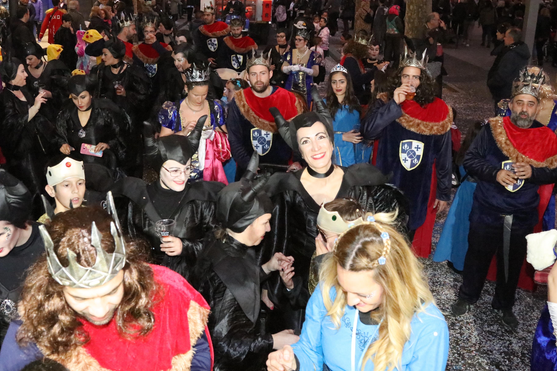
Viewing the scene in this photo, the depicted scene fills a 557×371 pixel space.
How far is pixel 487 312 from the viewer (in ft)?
17.3

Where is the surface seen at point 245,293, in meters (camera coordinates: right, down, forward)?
(-0.17, 0.54, 2.88)

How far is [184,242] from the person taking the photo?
3582 mm

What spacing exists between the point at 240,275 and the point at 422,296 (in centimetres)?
91

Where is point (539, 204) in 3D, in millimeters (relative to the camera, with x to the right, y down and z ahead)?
(2240, 159, 5085)

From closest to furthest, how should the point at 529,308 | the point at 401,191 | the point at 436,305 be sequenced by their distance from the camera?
the point at 436,305
the point at 401,191
the point at 529,308

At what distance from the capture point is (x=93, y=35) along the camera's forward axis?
980cm

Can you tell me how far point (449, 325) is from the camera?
16.9 ft

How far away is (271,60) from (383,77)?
11.1 feet

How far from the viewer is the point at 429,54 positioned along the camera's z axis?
33.7 feet

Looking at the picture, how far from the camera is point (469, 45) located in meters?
24.3

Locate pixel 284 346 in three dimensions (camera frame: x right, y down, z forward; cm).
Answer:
(3, 76, 276)

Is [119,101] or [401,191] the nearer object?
[401,191]

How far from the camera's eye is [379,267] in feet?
7.79

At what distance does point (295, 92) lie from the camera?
22.0 feet

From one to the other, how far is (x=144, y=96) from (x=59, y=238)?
6.12m

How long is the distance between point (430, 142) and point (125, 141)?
121 inches

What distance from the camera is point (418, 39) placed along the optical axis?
34.0ft

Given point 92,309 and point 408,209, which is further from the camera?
point 408,209

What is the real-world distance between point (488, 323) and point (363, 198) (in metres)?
2.02

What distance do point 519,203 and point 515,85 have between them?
99 cm

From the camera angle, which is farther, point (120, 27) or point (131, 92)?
point (120, 27)

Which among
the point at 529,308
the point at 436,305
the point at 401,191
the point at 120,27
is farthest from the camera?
the point at 120,27
